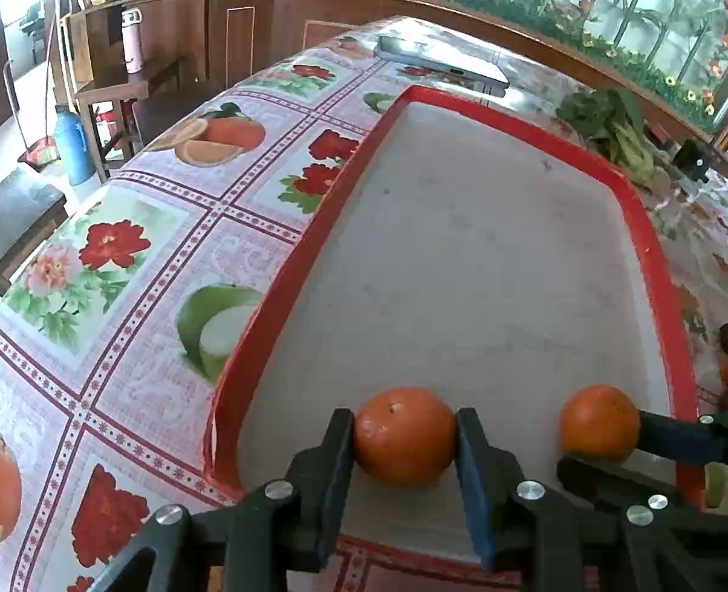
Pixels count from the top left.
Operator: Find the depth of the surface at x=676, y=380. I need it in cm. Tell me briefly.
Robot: Approximately 14.2 cm.
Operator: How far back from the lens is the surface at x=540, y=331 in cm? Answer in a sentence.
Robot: It's 17.0 cm away.
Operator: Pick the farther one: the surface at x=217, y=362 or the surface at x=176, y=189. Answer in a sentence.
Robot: That would be the surface at x=176, y=189.
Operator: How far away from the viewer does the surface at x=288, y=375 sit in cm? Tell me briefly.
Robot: Estimated at 13.9 cm.
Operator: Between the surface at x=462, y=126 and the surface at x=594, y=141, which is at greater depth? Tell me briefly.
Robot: The surface at x=594, y=141.
